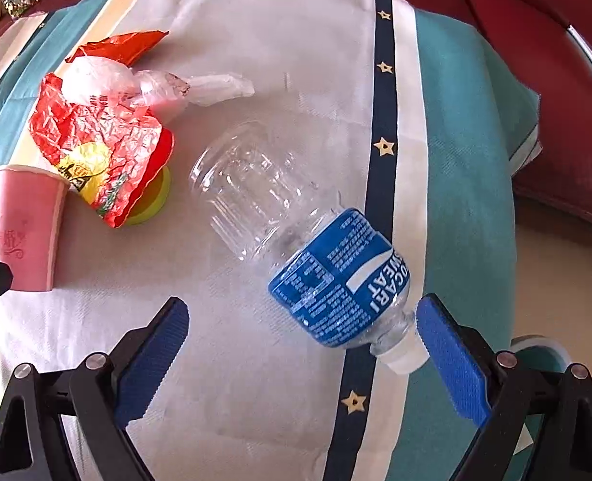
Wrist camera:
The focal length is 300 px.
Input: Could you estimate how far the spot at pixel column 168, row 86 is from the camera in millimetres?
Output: Approx. 175 mm
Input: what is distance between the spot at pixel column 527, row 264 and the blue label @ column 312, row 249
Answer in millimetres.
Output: Approx. 870 mm
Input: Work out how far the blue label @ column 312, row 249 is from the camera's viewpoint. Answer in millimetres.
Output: Approx. 129 mm
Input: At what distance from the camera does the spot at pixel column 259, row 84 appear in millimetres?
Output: Approx. 217 mm
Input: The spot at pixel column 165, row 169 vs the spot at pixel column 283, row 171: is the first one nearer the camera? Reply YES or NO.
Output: NO
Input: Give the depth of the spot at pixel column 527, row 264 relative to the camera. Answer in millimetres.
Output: Approx. 678 mm
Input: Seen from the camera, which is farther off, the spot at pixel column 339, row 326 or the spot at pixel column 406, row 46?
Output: The spot at pixel column 406, row 46
